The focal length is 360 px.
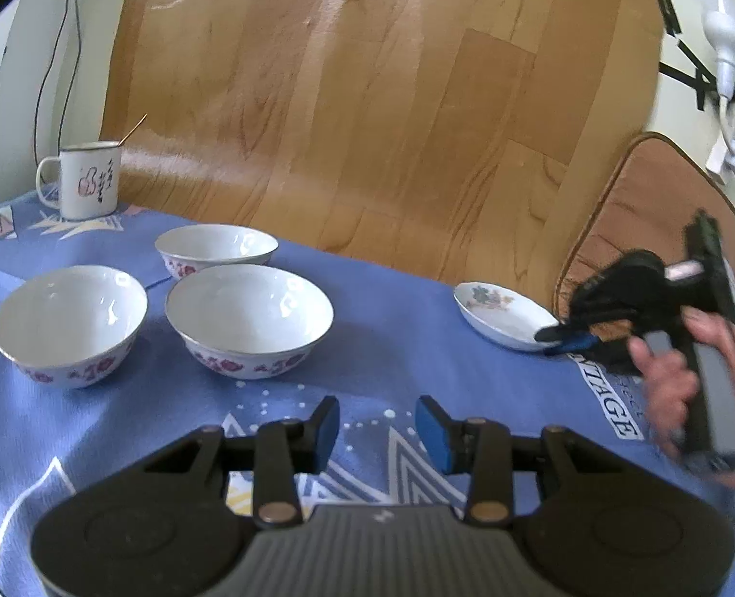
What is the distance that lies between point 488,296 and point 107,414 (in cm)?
35.6

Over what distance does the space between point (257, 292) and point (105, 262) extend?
0.156 m

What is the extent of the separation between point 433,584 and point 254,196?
0.444 m

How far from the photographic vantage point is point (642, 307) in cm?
20.2

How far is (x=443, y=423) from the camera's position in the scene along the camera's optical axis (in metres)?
0.101

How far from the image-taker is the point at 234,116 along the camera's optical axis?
389 mm

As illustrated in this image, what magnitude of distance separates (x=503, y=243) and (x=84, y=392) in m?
0.448

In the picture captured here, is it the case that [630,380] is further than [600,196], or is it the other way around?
[600,196]

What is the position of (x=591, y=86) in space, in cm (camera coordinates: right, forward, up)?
(27.2, 32.7, 27.0)

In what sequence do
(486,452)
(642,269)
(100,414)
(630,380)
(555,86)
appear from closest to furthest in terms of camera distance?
(486,452) → (100,414) → (642,269) → (630,380) → (555,86)

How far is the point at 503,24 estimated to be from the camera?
312mm

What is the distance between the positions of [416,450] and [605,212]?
0.408m

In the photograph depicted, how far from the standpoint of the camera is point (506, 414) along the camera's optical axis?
0.691ft

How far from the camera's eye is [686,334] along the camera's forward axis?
174mm

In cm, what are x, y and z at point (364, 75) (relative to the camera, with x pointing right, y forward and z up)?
(-0.6, 36.2, 25.9)

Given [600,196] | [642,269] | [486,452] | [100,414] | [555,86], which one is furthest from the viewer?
[600,196]

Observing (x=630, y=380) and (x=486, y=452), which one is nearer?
(x=486, y=452)

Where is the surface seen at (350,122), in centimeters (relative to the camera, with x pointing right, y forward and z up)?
(-2.2, 38.7, 20.6)

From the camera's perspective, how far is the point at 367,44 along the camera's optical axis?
1.130ft

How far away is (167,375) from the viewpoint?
0.541ft

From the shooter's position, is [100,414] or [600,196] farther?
[600,196]

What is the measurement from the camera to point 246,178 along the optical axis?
1.371 ft

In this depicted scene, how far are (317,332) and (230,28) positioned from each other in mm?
419
